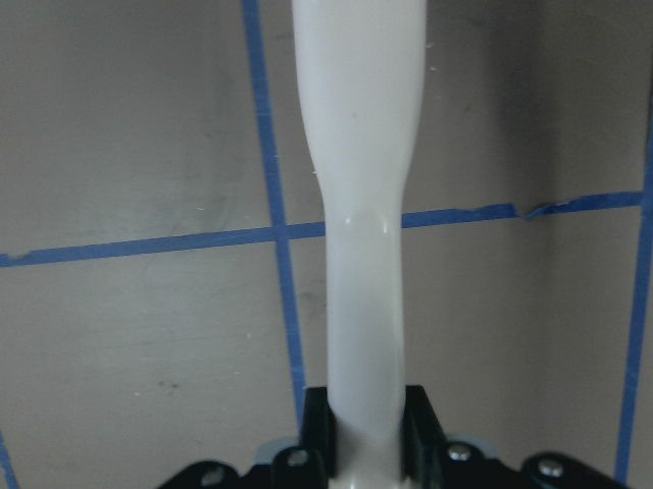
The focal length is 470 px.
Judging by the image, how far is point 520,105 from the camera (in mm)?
284

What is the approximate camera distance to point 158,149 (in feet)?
0.984

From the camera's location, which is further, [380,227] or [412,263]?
[412,263]

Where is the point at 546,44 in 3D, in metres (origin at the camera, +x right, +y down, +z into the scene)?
(0.127, -0.117, 0.274)

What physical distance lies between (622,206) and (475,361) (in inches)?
5.50

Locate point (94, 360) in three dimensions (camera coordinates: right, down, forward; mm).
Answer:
(-171, 84, 347)

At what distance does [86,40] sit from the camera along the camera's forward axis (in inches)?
11.11

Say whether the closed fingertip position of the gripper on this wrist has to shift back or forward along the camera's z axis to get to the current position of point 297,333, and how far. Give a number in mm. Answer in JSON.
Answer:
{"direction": "forward", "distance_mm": 174}

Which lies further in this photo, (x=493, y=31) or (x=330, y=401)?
(x=493, y=31)

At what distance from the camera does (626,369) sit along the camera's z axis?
334mm

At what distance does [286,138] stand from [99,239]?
14.5cm

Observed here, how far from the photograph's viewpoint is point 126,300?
0.331 m

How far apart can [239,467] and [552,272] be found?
274 millimetres

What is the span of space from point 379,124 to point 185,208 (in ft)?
0.666

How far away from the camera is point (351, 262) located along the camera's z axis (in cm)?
14.1

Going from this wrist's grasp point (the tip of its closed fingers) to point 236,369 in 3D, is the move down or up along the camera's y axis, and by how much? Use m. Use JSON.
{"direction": "down", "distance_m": 0.032}

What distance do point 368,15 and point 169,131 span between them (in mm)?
196

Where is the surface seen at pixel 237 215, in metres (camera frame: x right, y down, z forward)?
(-0.059, -0.020, 0.311)

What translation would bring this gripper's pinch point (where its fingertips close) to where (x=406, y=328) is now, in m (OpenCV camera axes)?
(0.043, 0.000, 0.170)

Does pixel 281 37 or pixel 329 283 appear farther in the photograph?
pixel 281 37

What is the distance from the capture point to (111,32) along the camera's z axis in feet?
0.919

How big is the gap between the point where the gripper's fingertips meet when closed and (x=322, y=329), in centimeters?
17.3

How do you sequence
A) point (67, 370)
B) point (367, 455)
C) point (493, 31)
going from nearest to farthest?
1. point (367, 455)
2. point (493, 31)
3. point (67, 370)

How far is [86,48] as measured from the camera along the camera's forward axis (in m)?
0.283

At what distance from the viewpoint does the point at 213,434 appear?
1.189 feet

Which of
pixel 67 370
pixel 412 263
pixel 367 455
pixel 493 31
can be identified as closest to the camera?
pixel 367 455

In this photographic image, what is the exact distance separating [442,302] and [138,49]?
250 mm
